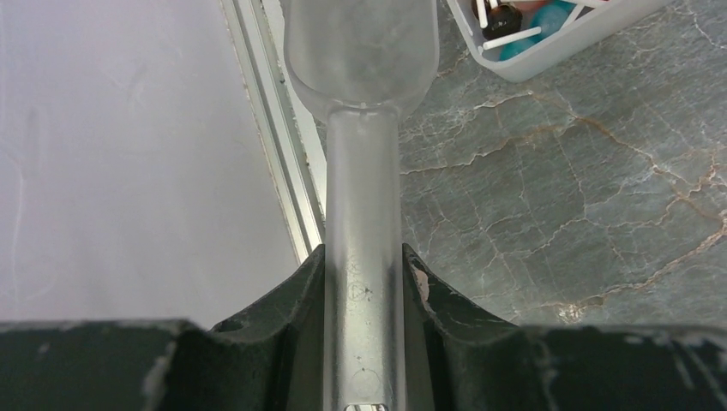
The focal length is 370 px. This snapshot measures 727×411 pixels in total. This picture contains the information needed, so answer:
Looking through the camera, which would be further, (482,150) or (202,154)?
(202,154)

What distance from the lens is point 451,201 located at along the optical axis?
18.3 cm

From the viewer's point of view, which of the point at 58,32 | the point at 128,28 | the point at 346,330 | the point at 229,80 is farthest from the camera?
the point at 229,80

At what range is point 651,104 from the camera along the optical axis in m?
0.140

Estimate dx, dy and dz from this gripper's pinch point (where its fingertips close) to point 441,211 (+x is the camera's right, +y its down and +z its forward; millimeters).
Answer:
(38, -16, 38)

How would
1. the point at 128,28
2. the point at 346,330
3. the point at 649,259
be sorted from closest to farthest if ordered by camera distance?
the point at 346,330
the point at 649,259
the point at 128,28

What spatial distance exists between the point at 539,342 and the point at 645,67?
0.499 ft

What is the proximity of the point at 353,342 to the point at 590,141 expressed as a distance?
124 millimetres

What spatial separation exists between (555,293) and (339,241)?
0.112 m

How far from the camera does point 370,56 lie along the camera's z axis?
0.409 ft

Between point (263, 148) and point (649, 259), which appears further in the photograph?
point (263, 148)

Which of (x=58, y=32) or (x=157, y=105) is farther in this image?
(x=157, y=105)

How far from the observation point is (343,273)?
117 millimetres

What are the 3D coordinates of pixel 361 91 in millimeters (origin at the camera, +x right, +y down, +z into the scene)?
(-3, -39, 125)

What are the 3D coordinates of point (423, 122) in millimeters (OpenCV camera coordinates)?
(26, -42, 181)

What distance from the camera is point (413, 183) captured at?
0.190 meters

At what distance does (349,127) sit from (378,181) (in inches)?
0.82

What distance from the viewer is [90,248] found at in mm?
177

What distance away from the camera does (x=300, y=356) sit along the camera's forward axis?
2.79 inches

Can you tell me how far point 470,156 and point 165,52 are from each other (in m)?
0.199

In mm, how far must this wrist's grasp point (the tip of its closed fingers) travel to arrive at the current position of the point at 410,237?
54

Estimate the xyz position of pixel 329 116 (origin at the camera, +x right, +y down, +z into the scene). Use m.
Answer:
(-0.014, -0.031, 0.127)

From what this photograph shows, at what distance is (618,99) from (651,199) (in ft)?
0.138

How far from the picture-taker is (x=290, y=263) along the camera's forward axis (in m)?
0.291

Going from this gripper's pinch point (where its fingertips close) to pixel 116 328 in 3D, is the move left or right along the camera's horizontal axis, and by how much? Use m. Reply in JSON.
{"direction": "left", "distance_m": 0.022}

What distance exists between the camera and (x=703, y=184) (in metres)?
0.138

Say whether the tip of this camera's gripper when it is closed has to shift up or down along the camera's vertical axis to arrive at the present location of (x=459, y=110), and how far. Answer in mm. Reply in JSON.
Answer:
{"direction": "up", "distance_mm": 64}
